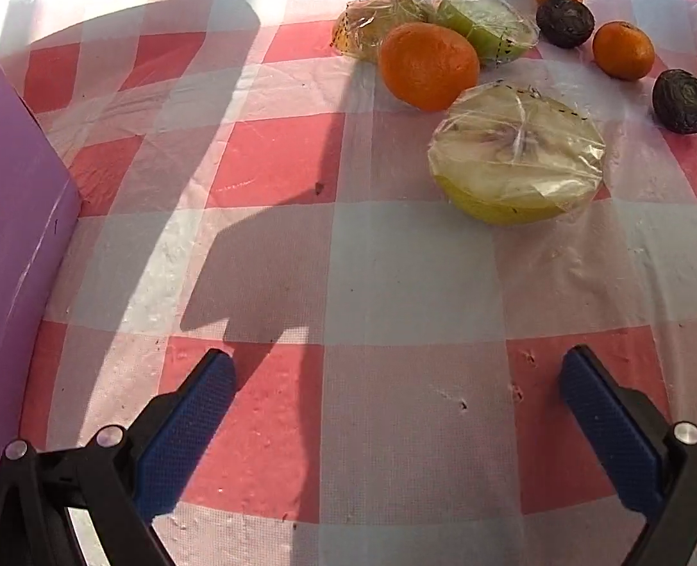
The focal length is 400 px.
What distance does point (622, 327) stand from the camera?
11.2 centimetres

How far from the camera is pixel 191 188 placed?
0.16 m

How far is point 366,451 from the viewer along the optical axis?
0.352 ft

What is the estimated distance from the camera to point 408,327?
123 millimetres

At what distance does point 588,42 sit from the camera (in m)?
0.20

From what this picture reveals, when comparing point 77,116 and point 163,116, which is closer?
point 163,116

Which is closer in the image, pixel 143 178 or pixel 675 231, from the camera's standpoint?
pixel 675 231

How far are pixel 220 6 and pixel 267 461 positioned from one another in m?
0.29

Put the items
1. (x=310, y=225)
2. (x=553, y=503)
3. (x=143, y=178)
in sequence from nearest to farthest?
(x=553, y=503) < (x=310, y=225) < (x=143, y=178)

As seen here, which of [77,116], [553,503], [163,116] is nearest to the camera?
[553,503]

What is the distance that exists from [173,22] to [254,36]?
75 mm

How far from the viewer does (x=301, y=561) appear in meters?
0.09

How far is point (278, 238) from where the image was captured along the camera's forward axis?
0.477 ft

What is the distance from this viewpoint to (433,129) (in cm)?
16.5

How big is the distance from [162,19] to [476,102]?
0.25 metres

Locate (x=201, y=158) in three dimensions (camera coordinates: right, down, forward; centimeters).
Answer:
(-7.2, -5.7, 17.3)

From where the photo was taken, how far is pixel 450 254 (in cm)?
13.4

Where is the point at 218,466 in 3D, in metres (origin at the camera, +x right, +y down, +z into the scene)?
(-0.041, 0.057, 0.109)

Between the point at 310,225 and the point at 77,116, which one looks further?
the point at 77,116

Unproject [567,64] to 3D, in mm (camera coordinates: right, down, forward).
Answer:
(129, -130, 184)

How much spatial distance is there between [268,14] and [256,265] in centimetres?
21.1

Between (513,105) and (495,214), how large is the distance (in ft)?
0.15

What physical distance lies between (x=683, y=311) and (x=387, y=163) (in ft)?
0.44
